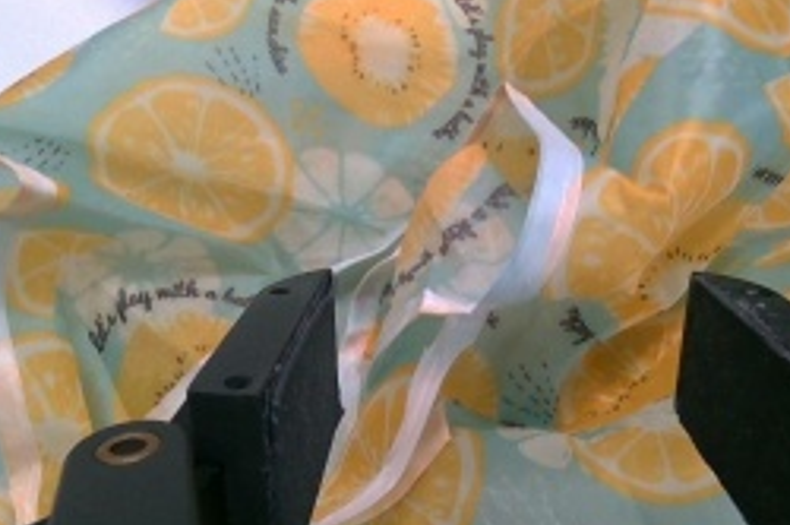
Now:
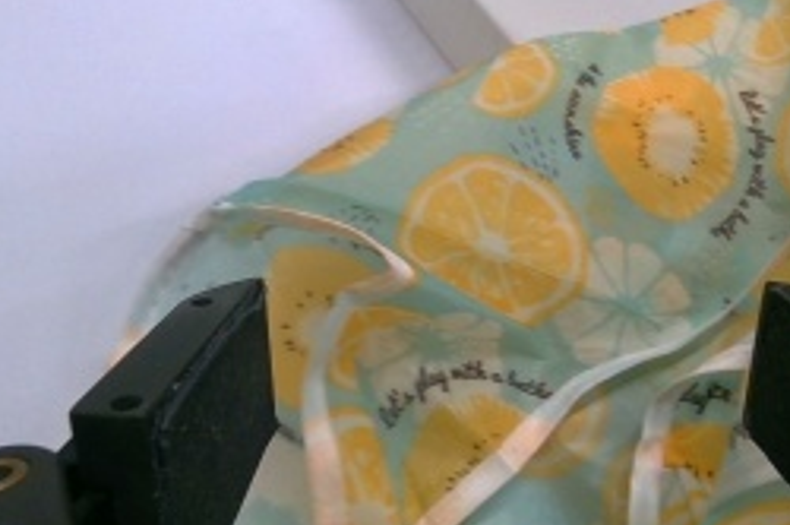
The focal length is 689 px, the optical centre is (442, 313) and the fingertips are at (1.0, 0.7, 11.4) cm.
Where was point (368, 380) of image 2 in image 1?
[71, 306]
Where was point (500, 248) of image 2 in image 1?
[197, 167]
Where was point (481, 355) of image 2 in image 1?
[195, 274]
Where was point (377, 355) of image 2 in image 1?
[78, 282]
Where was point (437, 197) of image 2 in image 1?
[122, 122]
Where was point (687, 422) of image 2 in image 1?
[388, 314]
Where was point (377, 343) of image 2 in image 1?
[75, 269]
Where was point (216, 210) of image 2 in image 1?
out of view
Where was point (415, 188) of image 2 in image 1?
[97, 115]
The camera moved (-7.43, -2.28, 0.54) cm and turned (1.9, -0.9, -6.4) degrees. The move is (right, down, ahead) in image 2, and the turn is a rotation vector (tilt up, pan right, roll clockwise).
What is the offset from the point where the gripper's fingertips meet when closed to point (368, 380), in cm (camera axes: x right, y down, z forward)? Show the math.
Match in image 1: (71, 306)
Lens distortion: small
Corrected for the turn = (71, 306) rotated by (-1.9, 0.9, 6.4) degrees = (87, 288)
Disparity in x = 87 − 368 = -281 px
Pixels from centre = 87 − 442 = -355 px
Depth = (focal length × move right − pixels from centre × move ahead) ÷ disparity = (689 × (-7.43) − (-355) × 0.54) ÷ (-281) = (-5119.27 − (-191.7)) ÷ (-281) = -4927.57 ÷ (-281) = 17.5 cm
Right of the camera = (x − centre x) × depth ÷ focal length = (368 − 442) × 17.5 ÷ 689 = -1.9 cm
Down from the camera = (y − centre y) × depth ÷ focal length = (380 − 313) × 17.5 ÷ 689 = 1.7 cm
From the fingertips = (right, down, depth) − fingertips = (-1.9, 1.7, 17.5) − (1.0, 0.7, 11.4) = (-2.9, 1.0, 6.1) cm
Is that point where the fingertips would close? no
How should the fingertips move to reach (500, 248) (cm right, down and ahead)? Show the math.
Match in image 1: (197, 167)
Lens distortion: small
Corrected for the turn = (197, 167) rotated by (-1.9, 0.9, 6.4) degrees = (227, 166)
Disparity in x = 227 − 500 = -273 px
Pixels from centre = 227 − 442 = -215 px
Depth = (focal length × move right − pixels from centre × move ahead) ÷ disparity = (689 × (-7.43) − (-215) × 0.54) ÷ (-273) = (-5119.27 − (-116.1)) ÷ (-273) = -5003.17 ÷ (-273) = 18.3 cm
Right of the camera = (x − centre x) × depth ÷ focal length = (500 − 442) × 18.3 ÷ 689 = 1.5 cm
Down from the camera = (y − centre y) × depth ÷ focal length = (248 − 313) × 18.3 ÷ 689 = -1.7 cm
From the fingertips = (right, down, depth) − fingertips = (1.5, -1.7, 18.3) − (1.0, 0.7, 11.4) = (0.5, -2.4, 6.9) cm
Is that point where the fingertips would close? no
